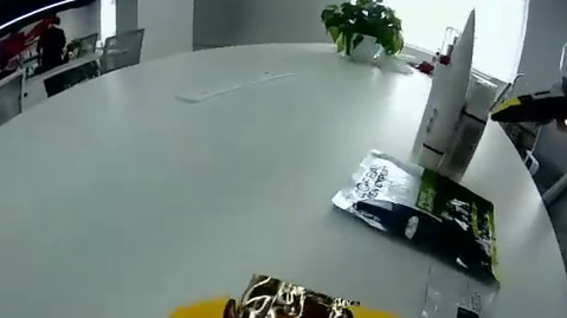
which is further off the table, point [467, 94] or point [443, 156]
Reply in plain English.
It's point [467, 94].
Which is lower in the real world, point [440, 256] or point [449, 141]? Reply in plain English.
It's point [440, 256].
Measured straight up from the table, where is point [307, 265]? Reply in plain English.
It's 0.0 cm up.
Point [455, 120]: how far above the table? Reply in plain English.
Its height is 7.0 cm.
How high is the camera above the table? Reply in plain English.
It's 12.5 cm up.
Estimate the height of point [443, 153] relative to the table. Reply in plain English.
It's 3.3 cm up.
